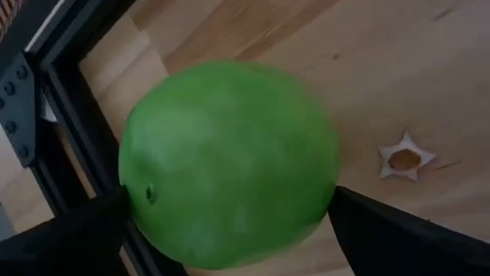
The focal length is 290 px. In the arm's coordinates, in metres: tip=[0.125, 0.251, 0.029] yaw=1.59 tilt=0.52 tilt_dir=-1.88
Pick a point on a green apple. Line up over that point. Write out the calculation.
Green apple: at (228, 163)
Going straight down, the gripper lands at: (235, 202)
Offset right in the picture ≈ 0.006 m, ignoring height (the point only appears left of the landing spot because of the viewpoint)
Offset up in the picture ≈ 0.019 m
Picture right, in the arm's axes = (cos(yaw), sin(yaw)) = (cos(1.59), sin(1.59)) = (-0.019, 1.000)
Picture up, in the arm's axes = (-sin(yaw), cos(yaw)) = (-1.000, -0.019)
Move = offset right × picture right + offset up × picture up = 0.006 × (-0.019, 1.000) + 0.019 × (-1.000, -0.019) = (-0.019, 0.006) m
Goal = tip + move = (0.125, 0.251) + (-0.019, 0.006) = (0.106, 0.257) m
Distance to move = √((-0.019)² + 0.006²) = 0.01992 m
Already lined up (within 0.02 m)? 0.01992 < 0.02, so yes
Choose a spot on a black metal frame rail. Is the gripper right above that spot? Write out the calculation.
Black metal frame rail: at (80, 122)
Going straight down, the gripper lands at: (235, 202)
Offset right in the picture ≈ -0.126 m
Offset up in the picture ≈ 0.023 m
Picture right, in the arm's axes = (cos(yaw), sin(yaw)) = (cos(1.59), sin(1.59)) = (-0.019, 1.000)
Picture up, in the arm's axes = (-sin(yaw), cos(yaw)) = (-1.000, -0.019)
Move = offset right × picture right + offset up × picture up = -0.126 × (-0.019, 1.000) + 0.023 × (-1.000, -0.019) = (-0.021, -0.126) m
Goal = tip + move = (0.125, 0.251) + (-0.021, -0.126) = (0.104, 0.125) m
Distance to move = √((-0.021)² + (-0.126)²) = 0.128 m
Lined up (within 0.02 m)? 0.128 ≥ 0.02, so no
